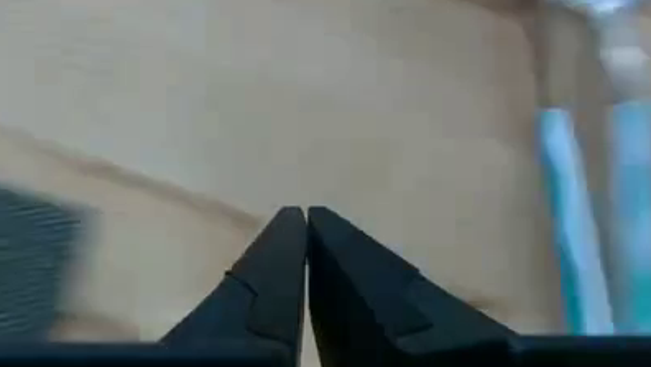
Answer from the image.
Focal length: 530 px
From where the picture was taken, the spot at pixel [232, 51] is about 17.2 centimetres away.
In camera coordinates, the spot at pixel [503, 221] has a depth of 17.1 centimetres.
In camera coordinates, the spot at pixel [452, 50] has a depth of 17.0 centimetres.
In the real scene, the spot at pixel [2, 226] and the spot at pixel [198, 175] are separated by 7.2 centimetres, point to point.
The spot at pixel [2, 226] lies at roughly 17.5 centimetres from the camera.
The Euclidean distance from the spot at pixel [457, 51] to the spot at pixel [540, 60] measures 2.5 centimetres.
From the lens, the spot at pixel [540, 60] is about 17.0 centimetres away.
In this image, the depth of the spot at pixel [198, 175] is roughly 17.3 centimetres.
